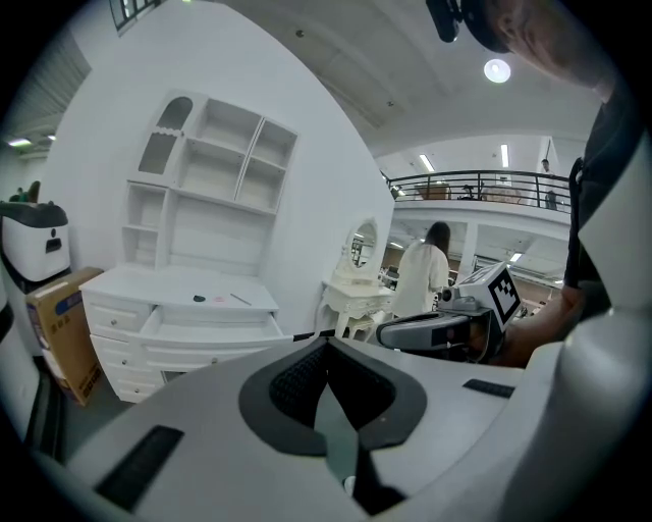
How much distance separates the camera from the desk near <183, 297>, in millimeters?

Its depth is about 551 mm.

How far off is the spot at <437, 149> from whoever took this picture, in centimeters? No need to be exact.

Looks like 345 cm.

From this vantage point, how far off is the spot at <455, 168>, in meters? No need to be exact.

The camera is 3.58 m from the spot at <455, 168>.

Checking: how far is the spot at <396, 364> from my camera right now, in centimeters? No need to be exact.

That's 6 cm.

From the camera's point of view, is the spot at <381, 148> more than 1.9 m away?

Yes.

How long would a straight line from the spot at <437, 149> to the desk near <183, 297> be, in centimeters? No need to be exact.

Around 618 cm.

